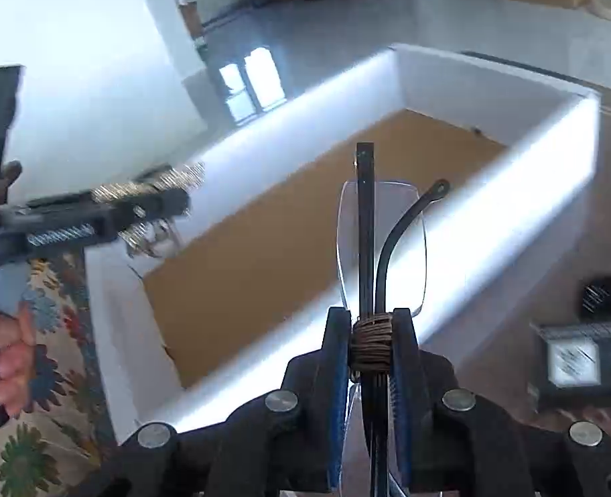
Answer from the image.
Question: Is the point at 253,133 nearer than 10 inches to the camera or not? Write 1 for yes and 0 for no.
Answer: 0

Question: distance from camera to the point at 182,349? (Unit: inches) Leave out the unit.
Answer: 16.0

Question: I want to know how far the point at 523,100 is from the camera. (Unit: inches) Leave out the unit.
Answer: 15.0

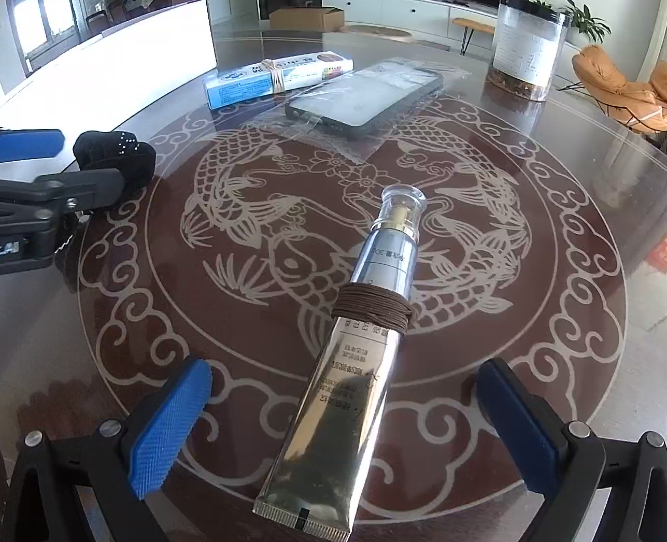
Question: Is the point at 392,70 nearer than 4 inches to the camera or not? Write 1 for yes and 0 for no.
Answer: 0

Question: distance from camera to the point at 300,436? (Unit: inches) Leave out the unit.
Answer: 3.7

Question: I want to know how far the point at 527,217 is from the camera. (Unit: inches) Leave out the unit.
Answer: 6.3

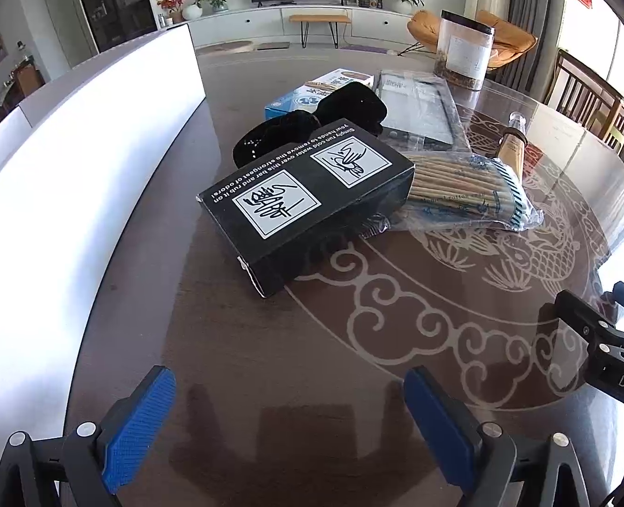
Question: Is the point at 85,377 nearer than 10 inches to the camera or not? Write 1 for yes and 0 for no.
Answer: 1

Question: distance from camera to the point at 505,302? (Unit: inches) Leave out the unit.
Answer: 5.6

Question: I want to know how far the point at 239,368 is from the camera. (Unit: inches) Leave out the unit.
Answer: 4.8

